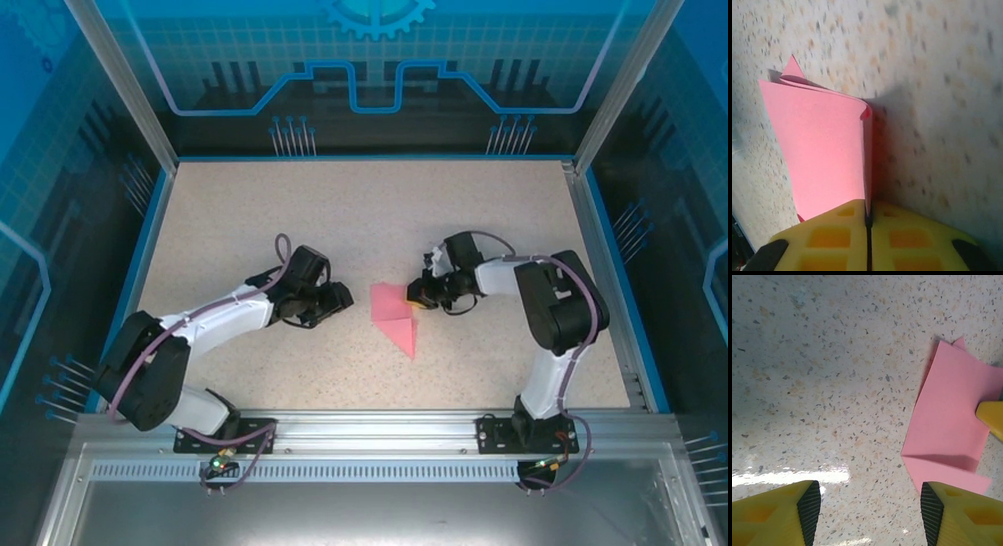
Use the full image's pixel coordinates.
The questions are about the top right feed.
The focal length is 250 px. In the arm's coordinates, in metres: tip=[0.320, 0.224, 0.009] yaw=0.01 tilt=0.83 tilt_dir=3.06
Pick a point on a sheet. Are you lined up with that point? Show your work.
Sheet: pixel (826, 149)
Spot straight below the gripper: (875, 208)
Error right in the picture ≈ -0.029 m
Error up in the picture ≈ 0.014 m
Picture right, in the arm's axes = (cos(yaw), sin(yaw)) = (cos(0.01), sin(0.01)) = (1.000, 0.010)
Picture up, in the arm's axes = (-sin(yaw), cos(yaw)) = (-0.010, 1.000)
Move = error right × picture right + error up × picture up = -0.029 × (1.000, 0.010) + 0.014 × (-0.010, 1.000) = (-0.029, 0.014) m
Goal = tip + move = (0.320, 0.224) + (-0.029, 0.014) = (0.291, 0.238) m
Length of the move = √((-0.029)² + 0.014²) = 0.032 m
Lined up (within 0.02 m)? 0.032 ≥ 0.02, so no
